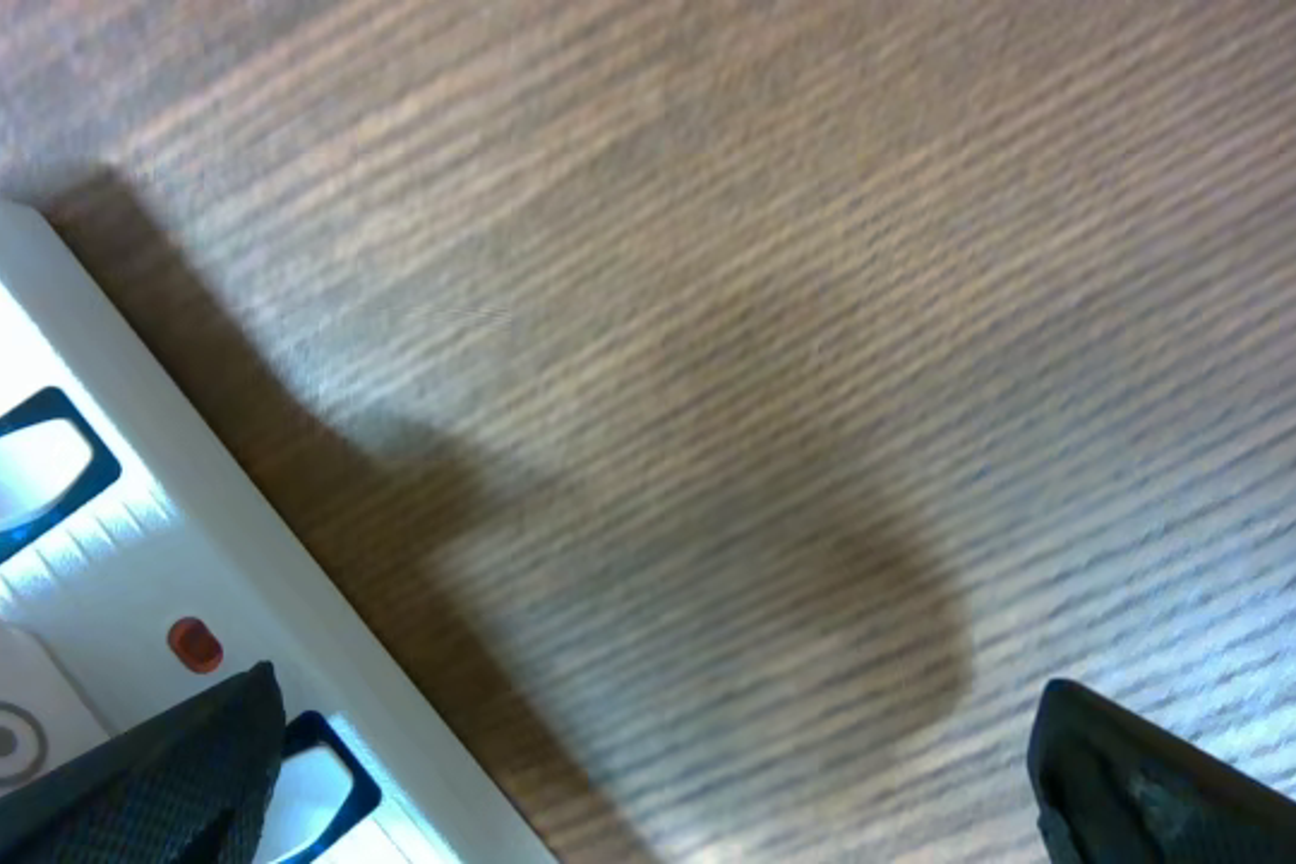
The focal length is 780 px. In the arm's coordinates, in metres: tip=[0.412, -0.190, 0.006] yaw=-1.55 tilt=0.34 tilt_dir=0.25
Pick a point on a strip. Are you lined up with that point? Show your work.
Strip: at (42, 553)
Going straight down, the gripper lands at: (667, 660)
Error right in the image: about -0.081 m
Error up in the image: about 0.019 m
Image right, in the arm's axes = (cos(yaw), sin(yaw)) = (cos(-1.55), sin(-1.55)) = (0.021, -1.000)
Image up, in the arm's axes = (-sin(yaw), cos(yaw)) = (1.000, 0.021)
Move = error right * image right + error up * image up = -0.081 * (0.021, -1.000) + 0.019 * (1.000, 0.021) = (0.017, 0.081) m
Target = tip + move = (0.412, -0.190) + (0.017, 0.081) = (0.429, -0.109) m
Distance to move = sqrt(0.017^2 + 0.081^2) = 0.083 m
Lined up (within 0.02 m)? 0.083 >= 0.02, so no
